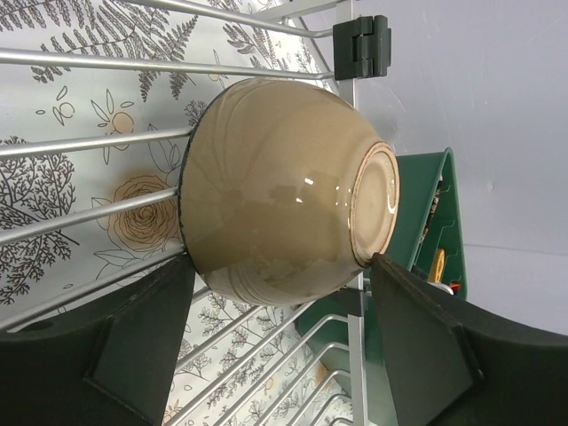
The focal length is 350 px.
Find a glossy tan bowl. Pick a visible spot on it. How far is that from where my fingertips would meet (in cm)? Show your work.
Where the fingertips would meet: pixel (281, 261), depth: about 14.9 cm
Glossy tan bowl: pixel (288, 182), depth: about 11.5 cm
Forward = object depth - fingertip depth = 11.5 - 14.9 = -3.4 cm
Right of the fingertips: about 0.3 cm
Down from the fingertips: about -3.0 cm
Total distance = sqrt(forward^2 + right^2 + down^2) = sqrt((-3.4)^2 + 0.3^2 + (-3.0)^2) = 4.5 cm
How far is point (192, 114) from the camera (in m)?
0.192
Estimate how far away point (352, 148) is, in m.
0.125
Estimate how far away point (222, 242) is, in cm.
12.1
